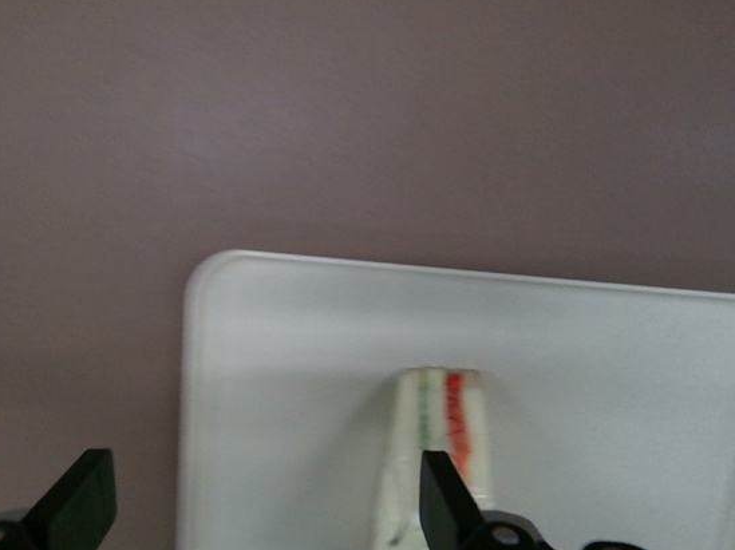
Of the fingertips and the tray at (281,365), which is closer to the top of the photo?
The tray at (281,365).
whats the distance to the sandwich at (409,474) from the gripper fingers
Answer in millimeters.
166 mm.
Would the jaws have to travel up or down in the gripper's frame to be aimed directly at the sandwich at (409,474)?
Down.
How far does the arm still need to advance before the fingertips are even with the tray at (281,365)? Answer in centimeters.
17 cm.
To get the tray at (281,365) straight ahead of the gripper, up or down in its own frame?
Down.
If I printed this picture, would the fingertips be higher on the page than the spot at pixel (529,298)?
No.
